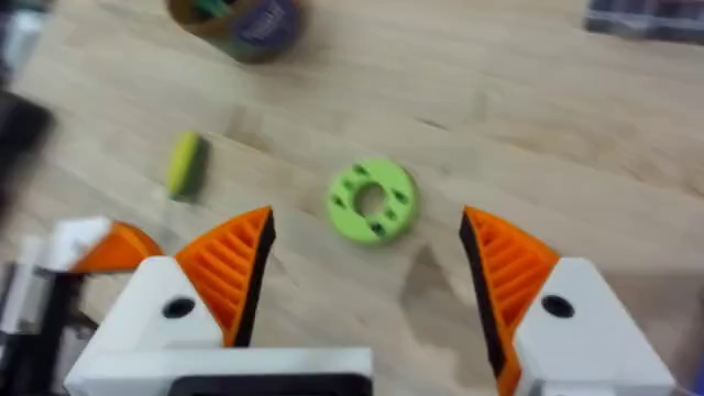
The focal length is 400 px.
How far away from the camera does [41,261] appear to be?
31.0 centimetres

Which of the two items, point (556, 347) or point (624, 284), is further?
point (624, 284)

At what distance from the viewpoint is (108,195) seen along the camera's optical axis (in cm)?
57.9

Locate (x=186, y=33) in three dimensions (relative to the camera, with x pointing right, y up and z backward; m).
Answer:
(-0.248, 0.232, -0.586)

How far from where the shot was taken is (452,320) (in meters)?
0.366

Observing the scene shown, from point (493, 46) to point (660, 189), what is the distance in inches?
7.77

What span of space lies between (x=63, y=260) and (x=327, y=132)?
0.272 meters

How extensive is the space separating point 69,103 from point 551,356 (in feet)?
2.587

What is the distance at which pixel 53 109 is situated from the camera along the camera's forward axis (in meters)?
0.677

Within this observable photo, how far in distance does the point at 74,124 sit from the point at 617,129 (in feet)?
2.443

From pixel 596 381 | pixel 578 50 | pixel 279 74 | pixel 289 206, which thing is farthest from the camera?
pixel 279 74

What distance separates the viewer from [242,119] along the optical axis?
51.1 centimetres

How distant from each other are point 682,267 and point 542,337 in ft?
0.938

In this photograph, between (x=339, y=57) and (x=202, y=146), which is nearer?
(x=339, y=57)

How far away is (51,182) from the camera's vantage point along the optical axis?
638 millimetres

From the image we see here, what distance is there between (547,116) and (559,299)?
29.2 cm

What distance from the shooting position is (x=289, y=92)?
0.491m

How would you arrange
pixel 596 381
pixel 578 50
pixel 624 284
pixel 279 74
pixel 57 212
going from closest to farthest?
pixel 596 381 < pixel 624 284 < pixel 578 50 < pixel 279 74 < pixel 57 212

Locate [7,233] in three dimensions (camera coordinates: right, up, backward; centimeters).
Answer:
(-56.8, -6.7, -65.3)

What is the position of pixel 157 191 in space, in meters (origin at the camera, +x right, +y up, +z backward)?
(-0.268, 0.000, -0.542)

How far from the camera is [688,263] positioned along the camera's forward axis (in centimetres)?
30.9

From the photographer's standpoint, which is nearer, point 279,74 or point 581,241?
point 581,241

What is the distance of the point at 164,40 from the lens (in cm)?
60.3
